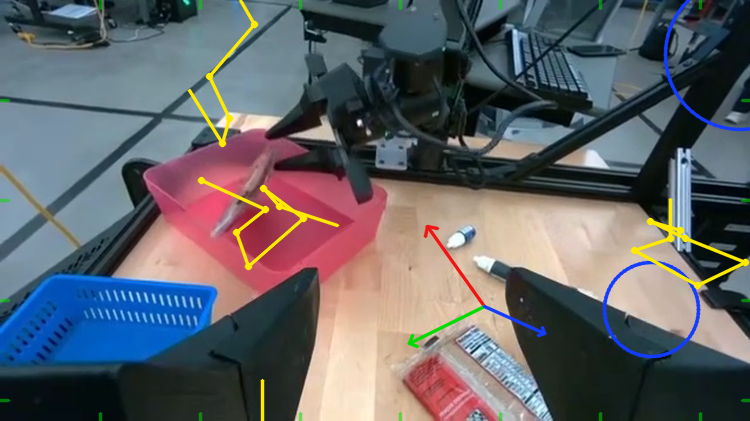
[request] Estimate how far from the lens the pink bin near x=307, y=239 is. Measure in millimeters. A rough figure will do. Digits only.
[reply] 479
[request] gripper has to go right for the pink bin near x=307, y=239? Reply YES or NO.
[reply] NO
